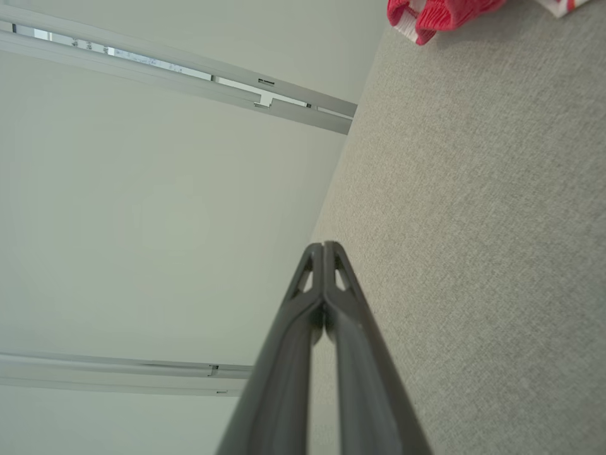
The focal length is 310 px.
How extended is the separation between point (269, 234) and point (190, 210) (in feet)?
0.73

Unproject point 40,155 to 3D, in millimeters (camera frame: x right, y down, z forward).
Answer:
(-589, -163, 693)

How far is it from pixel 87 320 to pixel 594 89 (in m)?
1.21

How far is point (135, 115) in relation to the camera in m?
0.68

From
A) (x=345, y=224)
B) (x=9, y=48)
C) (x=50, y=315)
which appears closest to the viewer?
(x=345, y=224)

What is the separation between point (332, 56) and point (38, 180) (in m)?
0.73

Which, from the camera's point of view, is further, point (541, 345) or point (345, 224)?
point (345, 224)

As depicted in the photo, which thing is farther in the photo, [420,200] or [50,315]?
[50,315]

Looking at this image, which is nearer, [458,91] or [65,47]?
[458,91]

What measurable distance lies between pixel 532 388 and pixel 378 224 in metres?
0.17

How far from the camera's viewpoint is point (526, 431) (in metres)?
0.14

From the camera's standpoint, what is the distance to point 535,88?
0.492 feet

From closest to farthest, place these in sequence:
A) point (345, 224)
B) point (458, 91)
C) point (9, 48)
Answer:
point (458, 91) → point (345, 224) → point (9, 48)

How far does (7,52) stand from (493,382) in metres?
0.90

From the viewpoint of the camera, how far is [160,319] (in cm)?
100.7

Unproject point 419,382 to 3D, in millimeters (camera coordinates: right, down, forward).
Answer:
(77, 103, 202)

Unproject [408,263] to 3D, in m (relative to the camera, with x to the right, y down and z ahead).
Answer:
(0.078, 0.027, 0.229)

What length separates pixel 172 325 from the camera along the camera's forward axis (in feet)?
3.38

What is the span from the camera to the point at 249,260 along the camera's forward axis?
3.054 feet

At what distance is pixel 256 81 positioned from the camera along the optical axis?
0.67 meters

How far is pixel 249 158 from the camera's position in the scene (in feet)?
2.50

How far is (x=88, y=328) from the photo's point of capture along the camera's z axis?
38.54 inches
